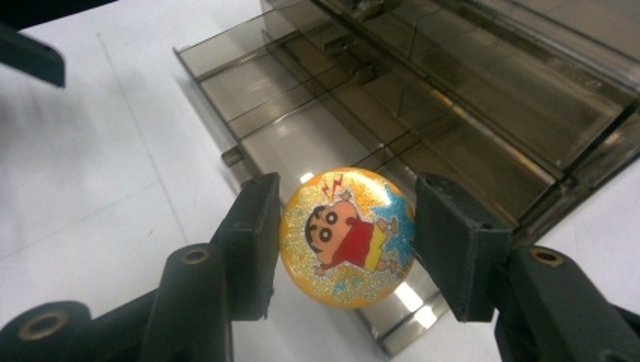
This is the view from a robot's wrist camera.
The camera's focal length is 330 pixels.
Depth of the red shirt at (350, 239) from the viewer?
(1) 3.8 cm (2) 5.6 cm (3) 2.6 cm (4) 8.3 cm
(4) 8.3 cm
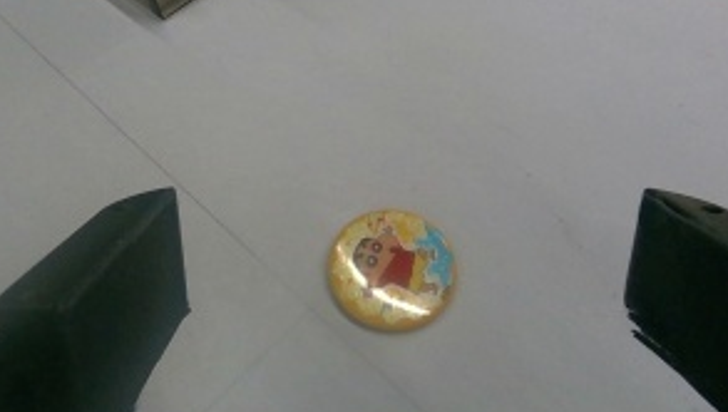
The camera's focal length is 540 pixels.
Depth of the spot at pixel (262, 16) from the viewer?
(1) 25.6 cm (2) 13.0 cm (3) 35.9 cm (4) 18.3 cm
(1) 25.6 cm
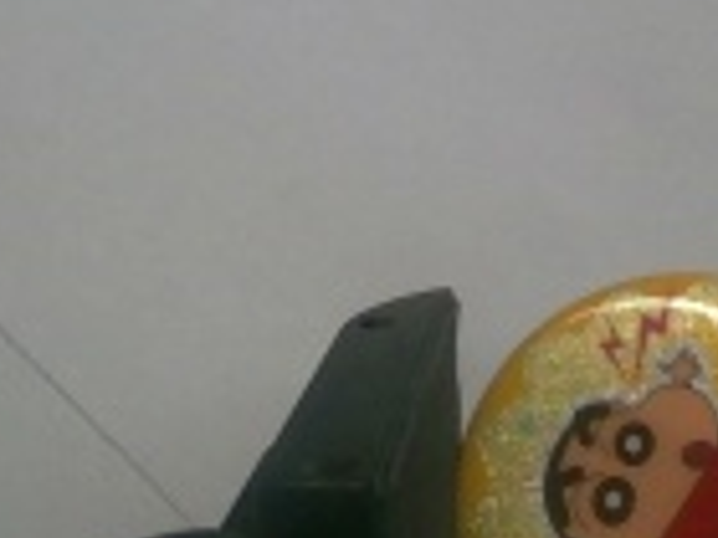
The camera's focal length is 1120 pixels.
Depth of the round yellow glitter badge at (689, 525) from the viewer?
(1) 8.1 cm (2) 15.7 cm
(1) 8.1 cm
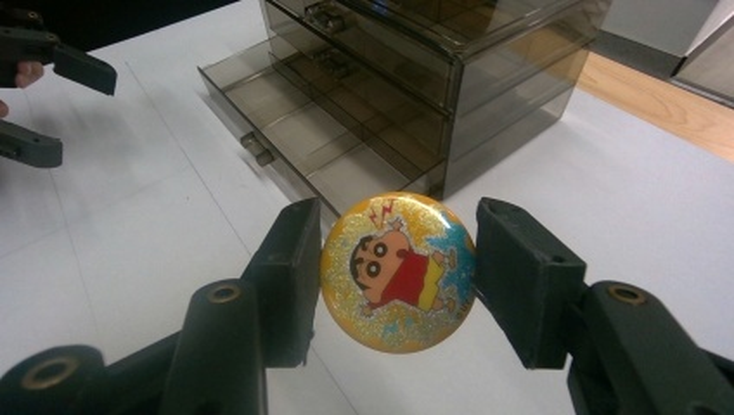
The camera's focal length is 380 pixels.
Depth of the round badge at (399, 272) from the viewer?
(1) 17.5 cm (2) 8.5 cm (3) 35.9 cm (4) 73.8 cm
(2) 8.5 cm
